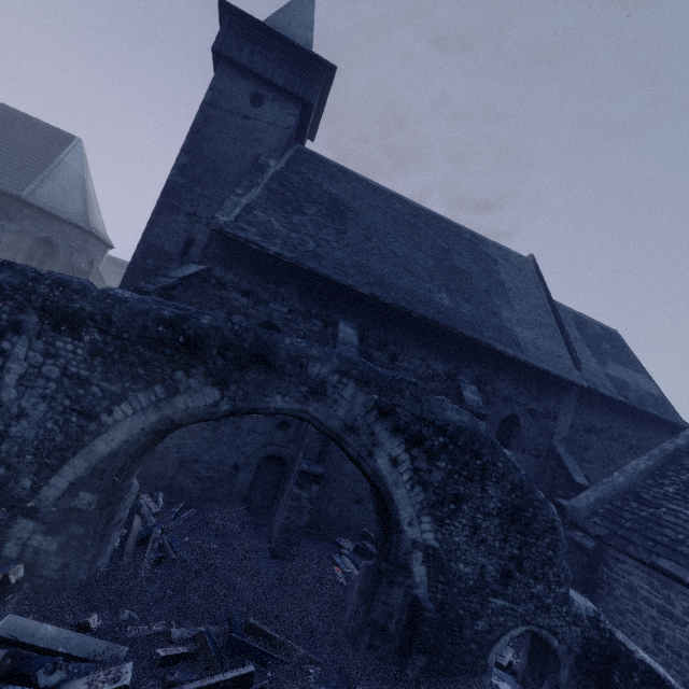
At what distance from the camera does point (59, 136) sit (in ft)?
59.5

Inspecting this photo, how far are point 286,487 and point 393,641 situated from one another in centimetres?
425

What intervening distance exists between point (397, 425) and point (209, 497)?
6.22m

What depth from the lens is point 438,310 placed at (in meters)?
11.3

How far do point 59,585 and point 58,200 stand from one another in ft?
60.5

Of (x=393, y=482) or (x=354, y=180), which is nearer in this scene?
(x=393, y=482)

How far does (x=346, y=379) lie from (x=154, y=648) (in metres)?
4.44

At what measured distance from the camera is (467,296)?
41.6ft

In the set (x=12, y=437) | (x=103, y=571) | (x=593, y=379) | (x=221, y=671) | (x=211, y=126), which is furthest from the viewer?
(x=593, y=379)

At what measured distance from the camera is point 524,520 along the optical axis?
20.4 feet

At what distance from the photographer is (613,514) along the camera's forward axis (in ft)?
32.0

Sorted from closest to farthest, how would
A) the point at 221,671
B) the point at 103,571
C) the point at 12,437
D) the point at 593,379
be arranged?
the point at 221,671
the point at 12,437
the point at 103,571
the point at 593,379

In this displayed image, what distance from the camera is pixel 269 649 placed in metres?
5.42

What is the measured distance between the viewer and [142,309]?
5.34 meters

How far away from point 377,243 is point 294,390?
26.8 feet

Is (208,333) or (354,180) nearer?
(208,333)

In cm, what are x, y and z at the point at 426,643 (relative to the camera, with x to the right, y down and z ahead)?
(129, 467, 539)

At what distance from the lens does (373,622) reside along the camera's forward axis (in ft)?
18.6

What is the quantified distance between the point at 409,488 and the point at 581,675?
4.83m

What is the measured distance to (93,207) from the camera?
18.6 meters

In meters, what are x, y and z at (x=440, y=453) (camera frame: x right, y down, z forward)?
(1.68, 1.91, 6.02)

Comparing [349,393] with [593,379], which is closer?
[349,393]

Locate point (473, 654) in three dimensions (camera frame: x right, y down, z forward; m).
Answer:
(2.22, 5.33, 5.93)
